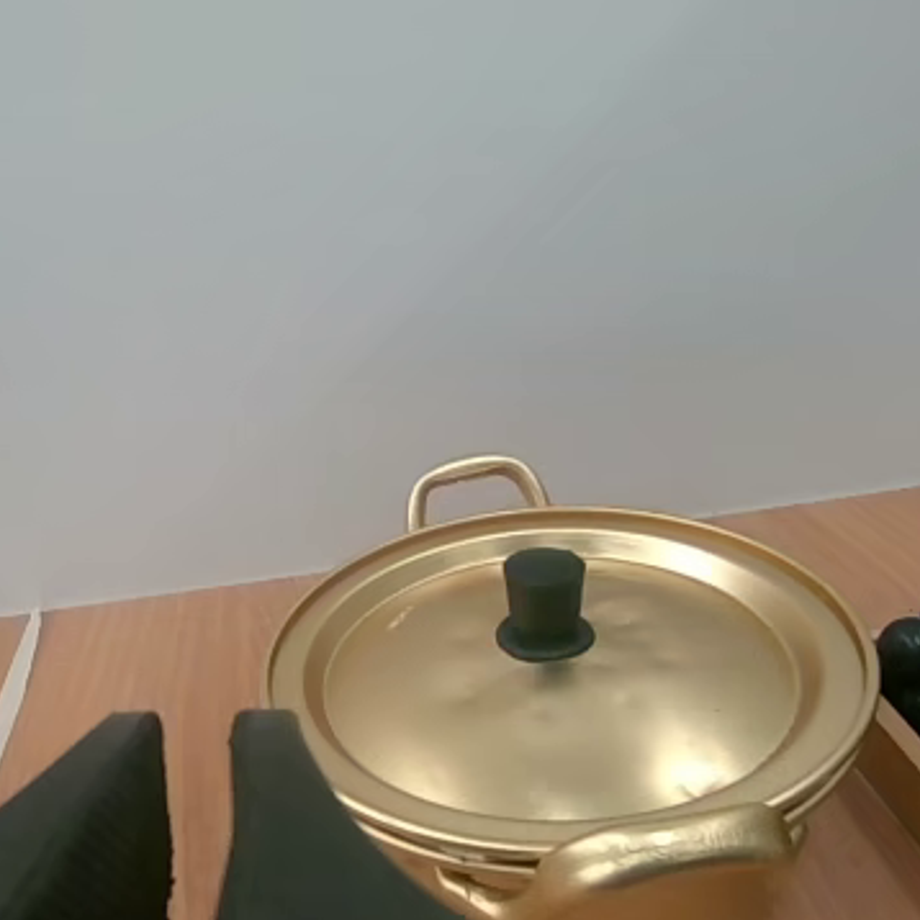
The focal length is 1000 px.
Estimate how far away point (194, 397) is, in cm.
47.2
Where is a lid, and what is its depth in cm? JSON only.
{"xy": [510, 684], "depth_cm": 27.4}
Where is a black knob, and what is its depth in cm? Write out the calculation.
Pixel: (543, 628)
Opposite edges: (546, 548), (546, 661)
Span in pixels = 661 - 548 = 113 px
Physical span ≈ 3.2 cm
Depth = focal length · physical span / span in pixels = 1000 · 3.2 / 113 = 28.3 cm
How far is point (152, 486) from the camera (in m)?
0.491
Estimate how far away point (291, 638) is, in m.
0.319
